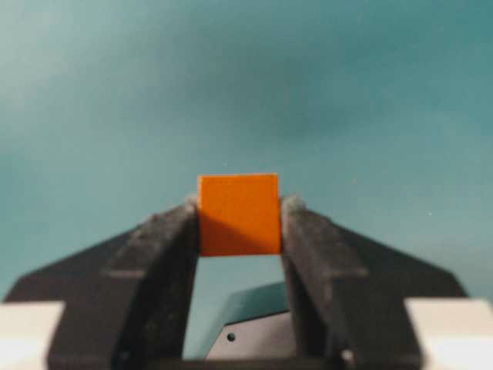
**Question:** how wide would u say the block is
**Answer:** 2.3 centimetres

